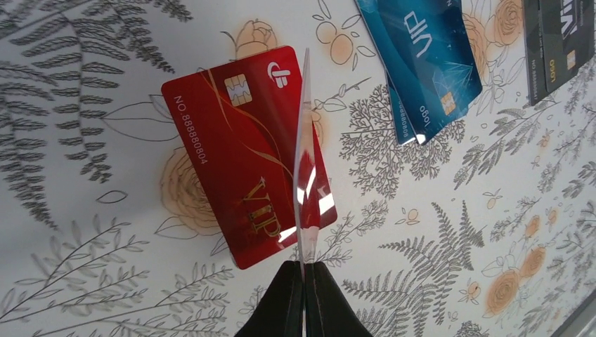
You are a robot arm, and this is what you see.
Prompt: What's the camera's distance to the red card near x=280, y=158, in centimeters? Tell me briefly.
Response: The z-distance from the camera to the red card near x=280, y=158 is 12.6 cm.

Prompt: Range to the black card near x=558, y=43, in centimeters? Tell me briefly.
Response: The black card near x=558, y=43 is at a depth of 19.5 cm.

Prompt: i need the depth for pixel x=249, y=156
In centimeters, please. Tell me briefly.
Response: The z-distance from the camera to pixel x=249, y=156 is 12.1 cm.

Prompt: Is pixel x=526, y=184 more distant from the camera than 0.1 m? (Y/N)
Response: Y

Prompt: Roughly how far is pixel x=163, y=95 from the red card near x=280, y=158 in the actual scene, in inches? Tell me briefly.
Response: Measured point to point, pixel x=163, y=95 and the red card near x=280, y=158 are 1.9 in apart.

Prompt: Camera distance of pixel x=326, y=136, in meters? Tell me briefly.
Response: Pixel x=326, y=136 has a depth from the camera of 0.140 m.

